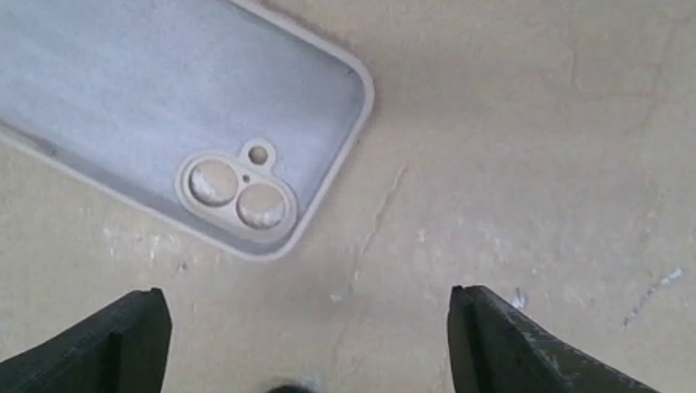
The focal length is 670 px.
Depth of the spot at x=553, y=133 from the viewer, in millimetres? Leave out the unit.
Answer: 217
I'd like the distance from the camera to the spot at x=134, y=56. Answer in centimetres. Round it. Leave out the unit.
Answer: 21
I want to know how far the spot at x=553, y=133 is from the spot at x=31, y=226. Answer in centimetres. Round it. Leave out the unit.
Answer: 18
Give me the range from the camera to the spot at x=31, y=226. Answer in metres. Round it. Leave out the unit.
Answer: 0.23
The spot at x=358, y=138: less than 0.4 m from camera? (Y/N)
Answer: Y
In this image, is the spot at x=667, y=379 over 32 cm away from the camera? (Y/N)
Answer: N
